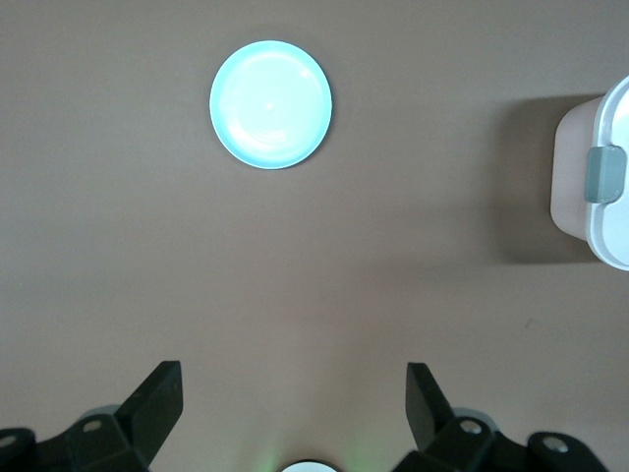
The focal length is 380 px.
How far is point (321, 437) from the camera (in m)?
0.69
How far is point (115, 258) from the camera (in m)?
0.65
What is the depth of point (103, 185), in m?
0.62
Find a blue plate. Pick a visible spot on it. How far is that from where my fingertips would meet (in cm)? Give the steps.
Where the fingertips would meet: at (293, 384), depth ≈ 16.4 cm
Blue plate: at (269, 95), depth ≈ 57.8 cm
Forward = object depth - fingertip depth = 57.8 - 16.4 = 41.4 cm
Right of the fingertips ≈ -6.3 cm
Down from the fingertips ≈ -28.2 cm
Total distance = √(forward² + right² + down²) = √(41.4² + (-6.3)² + (-28.2)²) = 50.5 cm
